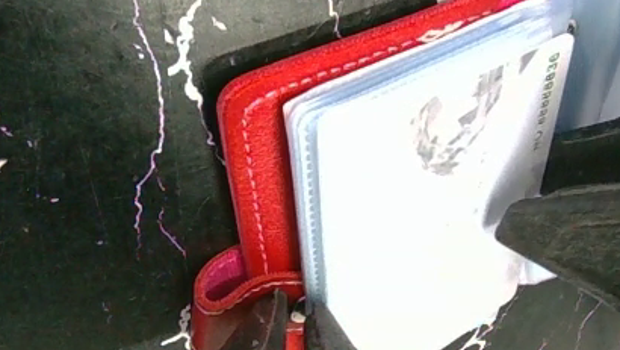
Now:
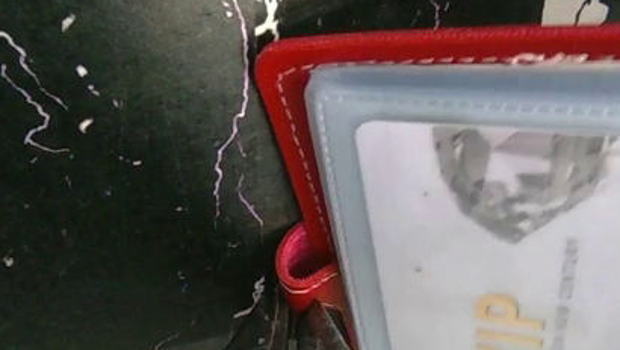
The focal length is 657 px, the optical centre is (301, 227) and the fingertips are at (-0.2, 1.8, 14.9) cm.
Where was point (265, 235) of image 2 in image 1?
[188, 264]
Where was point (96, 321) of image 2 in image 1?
out of view
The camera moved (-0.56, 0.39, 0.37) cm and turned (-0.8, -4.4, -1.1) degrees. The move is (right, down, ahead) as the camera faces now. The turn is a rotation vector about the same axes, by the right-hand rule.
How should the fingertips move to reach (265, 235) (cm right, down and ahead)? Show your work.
Match in image 1: (188, 264)
Lens distortion: small
Without the rotation = (188, 264) rotated by (0.8, 4.4, 1.1) degrees = (239, 253)
Shift in x = 239 - 265 = -26 px
Pixels from centre = 239 - 301 = -62 px
Depth = (focal length * move right - pixels from centre * move ahead) / shift = (657 * (-0.56) - (-62) * 0.37) / (-26) = (-367.92 - (-22.94)) / (-26) = -344.98 / (-26) = 13.3 cm
Right of the camera = (x - centre x) * depth / focal length = (265 - 301) * 13.3 / 657 = -0.7 cm
Down from the camera = (y - centre y) * depth / focal length = (235 - 227) * 13.3 / 657 = 0.2 cm
Offset = (right, down, depth) - fingertips = (-0.7, 0.2, 13.3) - (-0.2, 1.8, 14.9) = (-0.5, -1.6, -1.6) cm
Would the fingertips close on that exact spot? no
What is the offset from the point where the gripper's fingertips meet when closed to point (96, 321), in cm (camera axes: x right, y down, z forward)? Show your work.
Match in image 1: out of view, so can't triangulate
Estimated depth ≈ 13.0 cm
Right of the camera = (x - centre x) * depth / focal length = (96 - 301) * 13.0 / 657 = -4.1 cm
Down from the camera = (y - centre y) * depth / focal length = (321 - 227) * 13.0 / 657 = 1.9 cm
Offset = (right, down, depth) - fingertips = (-4.1, 1.9, 13.0) - (-0.2, 1.8, 14.9) = (-3.9, 0.1, -1.9) cm
Would the fingertips close on that exact spot? maybe
